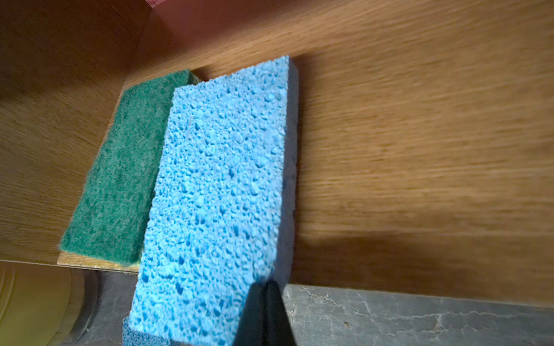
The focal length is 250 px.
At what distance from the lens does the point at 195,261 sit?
111mm

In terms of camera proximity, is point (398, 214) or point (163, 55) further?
point (163, 55)

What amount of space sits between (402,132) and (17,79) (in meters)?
0.240

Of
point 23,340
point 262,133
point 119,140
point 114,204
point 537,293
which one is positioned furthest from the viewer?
point 23,340

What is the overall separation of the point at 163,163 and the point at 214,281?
0.065 m

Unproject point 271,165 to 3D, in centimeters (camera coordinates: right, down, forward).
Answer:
(-0.3, -0.3, 10.9)

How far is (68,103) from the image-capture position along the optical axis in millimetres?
186

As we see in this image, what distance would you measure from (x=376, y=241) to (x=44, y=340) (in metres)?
0.445

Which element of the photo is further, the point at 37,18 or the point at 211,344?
the point at 37,18

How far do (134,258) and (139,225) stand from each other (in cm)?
1.5

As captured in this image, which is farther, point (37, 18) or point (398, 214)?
point (37, 18)

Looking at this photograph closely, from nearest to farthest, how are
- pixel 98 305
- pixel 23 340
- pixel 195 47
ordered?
1. pixel 195 47
2. pixel 23 340
3. pixel 98 305

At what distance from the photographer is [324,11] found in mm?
152

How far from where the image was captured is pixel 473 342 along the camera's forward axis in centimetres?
21.0

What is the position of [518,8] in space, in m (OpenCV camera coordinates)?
(0.099, -0.064, 0.107)

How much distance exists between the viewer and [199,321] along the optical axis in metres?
0.104

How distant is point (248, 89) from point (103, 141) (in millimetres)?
163

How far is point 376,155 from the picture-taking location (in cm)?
11.0

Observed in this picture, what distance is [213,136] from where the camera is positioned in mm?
127

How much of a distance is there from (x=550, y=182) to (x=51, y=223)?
0.267 metres

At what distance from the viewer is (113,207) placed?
0.142 m

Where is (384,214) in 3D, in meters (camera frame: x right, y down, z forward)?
(0.041, 0.015, 0.102)

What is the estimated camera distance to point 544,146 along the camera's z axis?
0.089 m
